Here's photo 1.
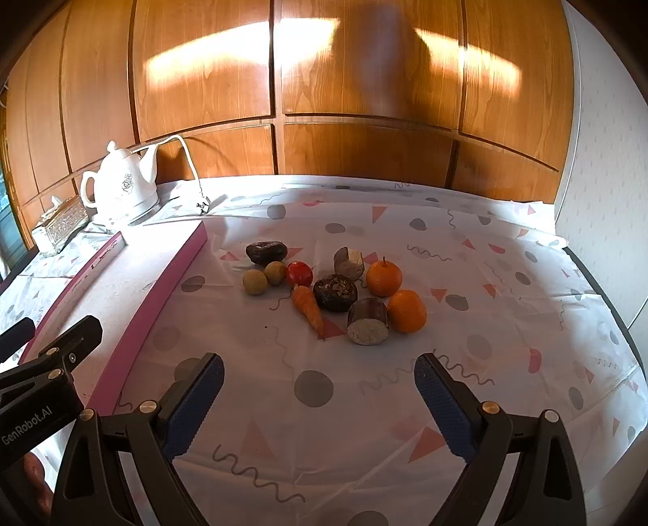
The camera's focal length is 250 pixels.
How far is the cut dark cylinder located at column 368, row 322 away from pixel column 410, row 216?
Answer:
256 millimetres
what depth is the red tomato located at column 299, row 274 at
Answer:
259 millimetres
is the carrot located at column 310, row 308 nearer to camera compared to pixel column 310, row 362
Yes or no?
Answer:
No
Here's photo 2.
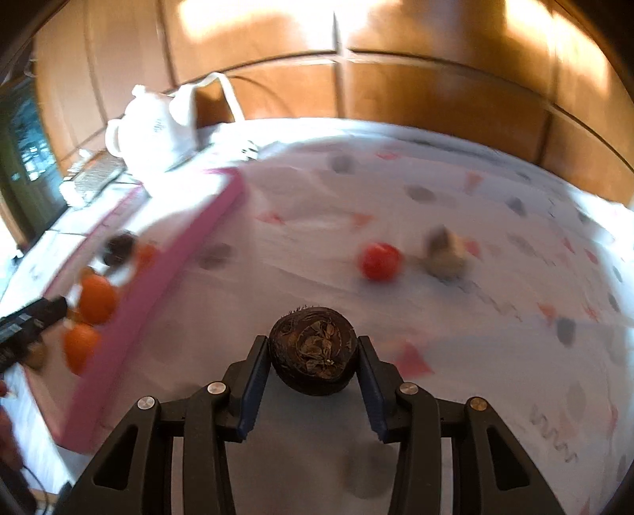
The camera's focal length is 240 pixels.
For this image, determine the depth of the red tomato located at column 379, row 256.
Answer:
154 millimetres
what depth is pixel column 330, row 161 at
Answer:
270 millimetres
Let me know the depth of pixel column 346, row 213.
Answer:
218 millimetres
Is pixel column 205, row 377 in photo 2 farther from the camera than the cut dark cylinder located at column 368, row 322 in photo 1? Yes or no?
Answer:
No
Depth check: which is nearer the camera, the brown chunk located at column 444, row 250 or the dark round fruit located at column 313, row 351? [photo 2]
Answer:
The dark round fruit
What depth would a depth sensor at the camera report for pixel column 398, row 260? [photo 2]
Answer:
157 millimetres
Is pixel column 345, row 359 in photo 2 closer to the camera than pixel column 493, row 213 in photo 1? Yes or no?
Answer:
Yes
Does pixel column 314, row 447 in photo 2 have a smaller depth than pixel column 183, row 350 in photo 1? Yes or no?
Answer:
Yes
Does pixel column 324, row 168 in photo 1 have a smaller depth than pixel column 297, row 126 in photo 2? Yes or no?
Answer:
No
